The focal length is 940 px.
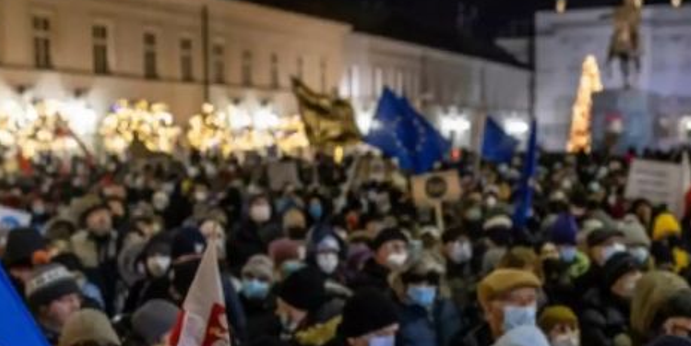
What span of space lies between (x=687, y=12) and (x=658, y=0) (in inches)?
135

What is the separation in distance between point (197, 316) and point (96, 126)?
3362 centimetres

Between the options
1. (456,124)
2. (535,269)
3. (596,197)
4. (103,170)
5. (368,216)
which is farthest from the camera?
(456,124)

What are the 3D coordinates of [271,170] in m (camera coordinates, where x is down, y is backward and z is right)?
(-0.04, -16.42, -1.28)

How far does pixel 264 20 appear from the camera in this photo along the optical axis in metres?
44.8

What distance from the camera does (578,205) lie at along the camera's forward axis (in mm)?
12743

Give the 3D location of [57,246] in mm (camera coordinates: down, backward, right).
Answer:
(643, -8415, -2530)

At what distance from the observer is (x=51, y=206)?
13537 millimetres

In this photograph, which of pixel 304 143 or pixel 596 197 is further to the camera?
pixel 304 143

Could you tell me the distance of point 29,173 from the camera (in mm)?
20107

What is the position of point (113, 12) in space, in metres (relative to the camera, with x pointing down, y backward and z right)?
(-6.27, -36.91, -9.06)

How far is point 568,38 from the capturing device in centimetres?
7272

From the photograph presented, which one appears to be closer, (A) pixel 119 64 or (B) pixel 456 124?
(A) pixel 119 64

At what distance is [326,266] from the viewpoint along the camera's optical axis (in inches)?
313

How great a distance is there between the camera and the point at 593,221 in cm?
933

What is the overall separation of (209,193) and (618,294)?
9.90 metres

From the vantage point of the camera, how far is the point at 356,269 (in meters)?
7.84

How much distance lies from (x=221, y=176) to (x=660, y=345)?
15047mm

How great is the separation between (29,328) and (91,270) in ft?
17.8

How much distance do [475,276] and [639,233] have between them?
5.28ft

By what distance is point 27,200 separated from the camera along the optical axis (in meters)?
12.9

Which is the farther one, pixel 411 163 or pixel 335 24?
pixel 335 24

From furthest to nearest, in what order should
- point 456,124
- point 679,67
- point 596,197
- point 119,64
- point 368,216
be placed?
point 679,67 → point 456,124 → point 119,64 → point 596,197 → point 368,216
